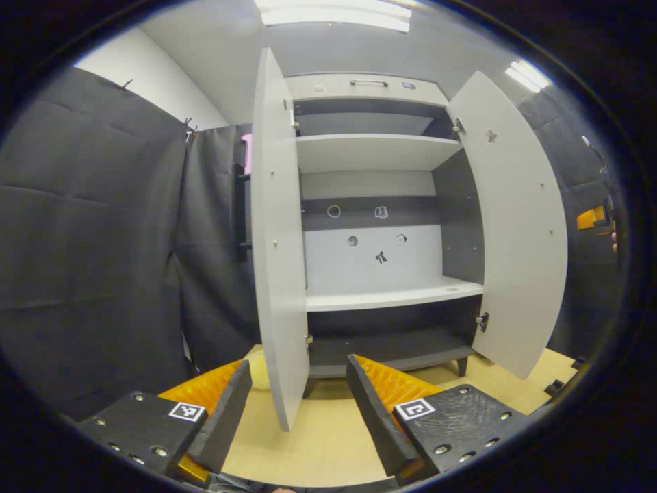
Tell me how far into the scene the spot at pixel (430, 179) sits, measured from the camera. A rough figure will do. Answer in a sentence. Answer: Seen from the camera, the spot at pixel (430, 179) lies at a depth of 77 centimeters.
What's the length of the vector from the spot at pixel (430, 179) to the spot at pixel (246, 324)? A rough figure will do. Answer in a sentence. Answer: The real-world distance between the spot at pixel (430, 179) and the spot at pixel (246, 324) is approximately 109 centimeters.
Estimate depth: the spot at pixel (246, 324). A rough figure will do. Answer in a sentence. Answer: The distance between the lens and the spot at pixel (246, 324) is 92 centimeters.
Report the depth difference of the spot at pixel (203, 185) with respect to the spot at pixel (449, 235). A rough figure will do. Answer in a sentence. Answer: The extra depth of the spot at pixel (203, 185) over the spot at pixel (449, 235) is 27 centimeters.
The spot at pixel (215, 294) vs the spot at pixel (275, 312): is the first one nearer the camera? (Y/N) Answer: N
